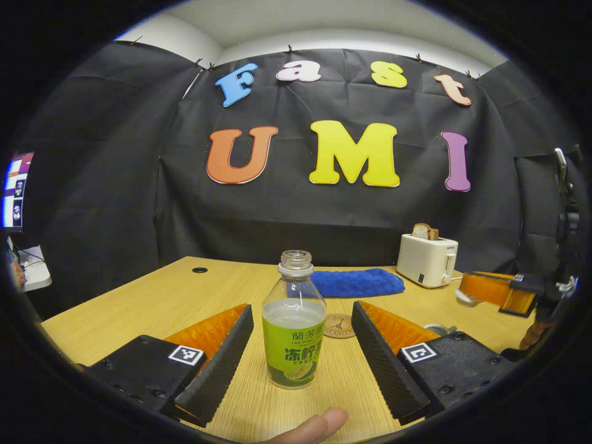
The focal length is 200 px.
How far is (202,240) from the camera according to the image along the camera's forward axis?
709 mm

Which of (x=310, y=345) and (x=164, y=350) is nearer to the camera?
(x=164, y=350)

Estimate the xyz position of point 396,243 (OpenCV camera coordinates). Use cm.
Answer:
(35.7, 8.7, 63.4)

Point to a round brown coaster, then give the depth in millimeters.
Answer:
(338, 325), 292 millimeters

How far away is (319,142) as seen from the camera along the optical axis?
2.117 ft

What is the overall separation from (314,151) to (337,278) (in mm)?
483

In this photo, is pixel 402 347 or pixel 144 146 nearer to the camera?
pixel 402 347

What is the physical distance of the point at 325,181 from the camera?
25.34 inches

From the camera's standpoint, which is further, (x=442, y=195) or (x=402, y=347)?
(x=442, y=195)

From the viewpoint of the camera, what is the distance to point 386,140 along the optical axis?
61.8 cm

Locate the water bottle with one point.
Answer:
[294, 320]

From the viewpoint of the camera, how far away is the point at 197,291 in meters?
0.399

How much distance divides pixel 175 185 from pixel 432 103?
1213 millimetres

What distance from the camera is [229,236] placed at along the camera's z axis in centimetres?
69.1

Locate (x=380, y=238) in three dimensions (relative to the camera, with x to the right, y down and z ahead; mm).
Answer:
(292, 63, 632)

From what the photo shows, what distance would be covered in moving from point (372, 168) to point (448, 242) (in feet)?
1.230

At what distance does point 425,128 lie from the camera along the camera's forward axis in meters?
0.598

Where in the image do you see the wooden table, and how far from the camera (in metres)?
[152,303], 0.298 metres

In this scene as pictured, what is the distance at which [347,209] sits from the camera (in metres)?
0.633

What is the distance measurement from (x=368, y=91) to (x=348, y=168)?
439 millimetres
